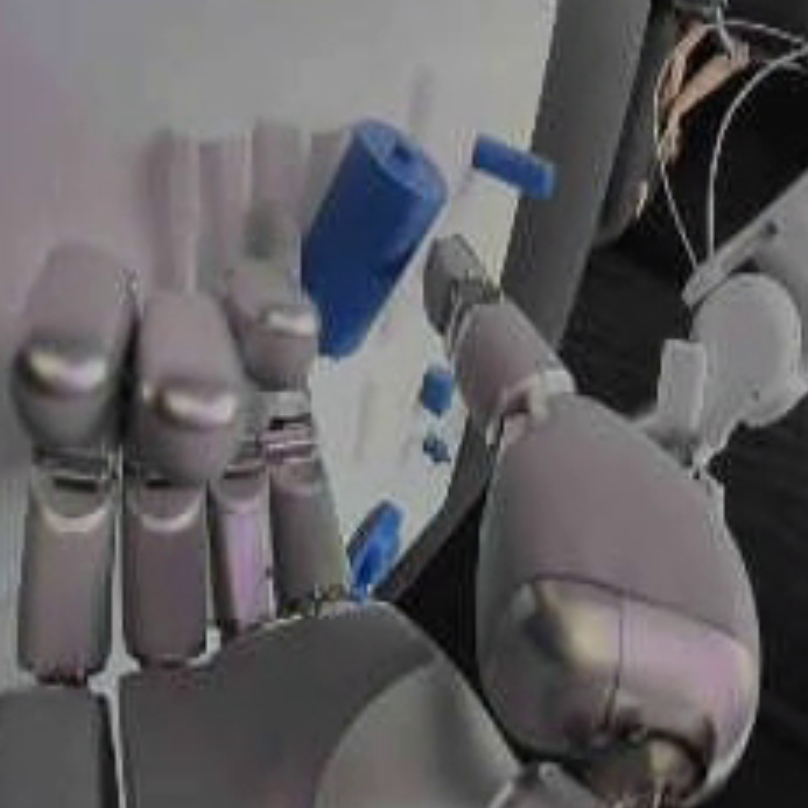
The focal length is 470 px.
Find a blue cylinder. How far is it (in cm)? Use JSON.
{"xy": [386, 197], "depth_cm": 14.3}
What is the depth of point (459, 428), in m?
0.414
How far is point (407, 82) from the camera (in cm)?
18.5
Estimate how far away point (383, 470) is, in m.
0.308
